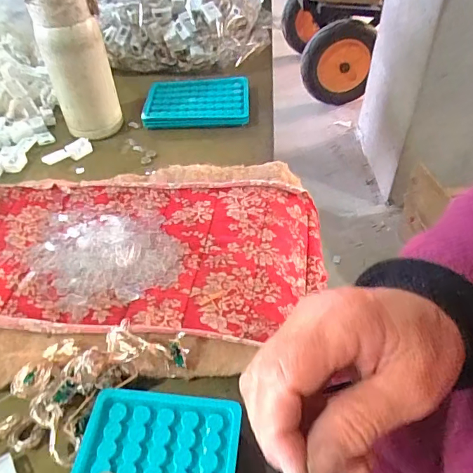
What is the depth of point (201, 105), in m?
0.56
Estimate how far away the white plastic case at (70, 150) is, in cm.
51.3
